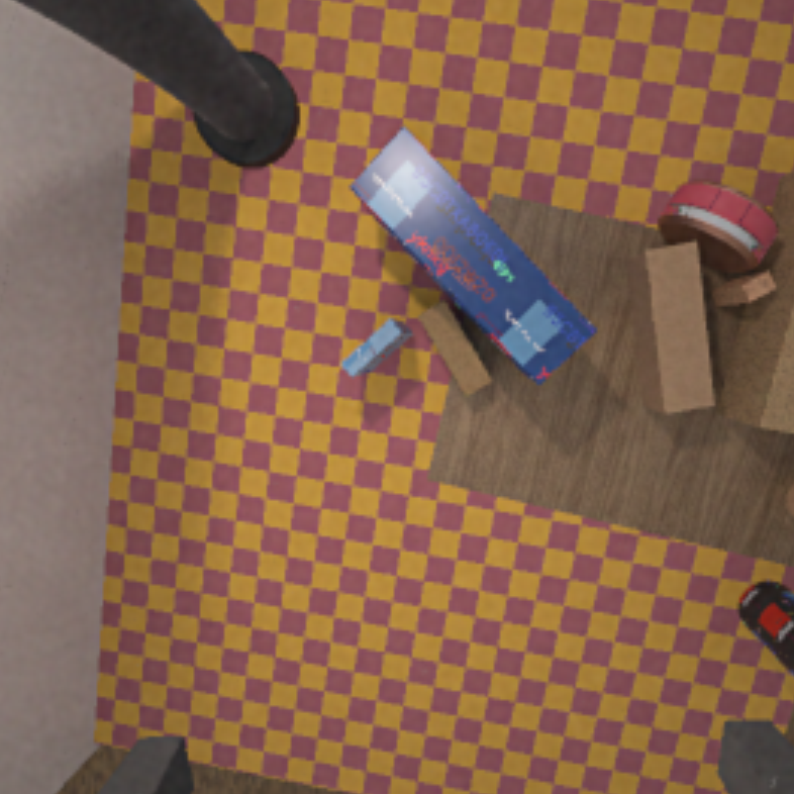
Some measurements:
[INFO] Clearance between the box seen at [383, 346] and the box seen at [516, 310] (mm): 46mm
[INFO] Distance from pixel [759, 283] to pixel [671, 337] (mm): 76mm
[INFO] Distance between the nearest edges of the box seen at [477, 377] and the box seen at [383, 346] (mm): 13mm
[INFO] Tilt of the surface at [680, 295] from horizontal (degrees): 0°
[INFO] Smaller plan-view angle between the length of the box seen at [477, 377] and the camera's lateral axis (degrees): 58°
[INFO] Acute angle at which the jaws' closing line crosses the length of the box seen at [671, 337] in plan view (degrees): 82°
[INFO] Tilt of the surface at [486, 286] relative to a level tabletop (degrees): 0°
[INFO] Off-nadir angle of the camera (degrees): 9°
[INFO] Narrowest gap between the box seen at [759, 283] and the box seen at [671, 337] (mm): 30mm
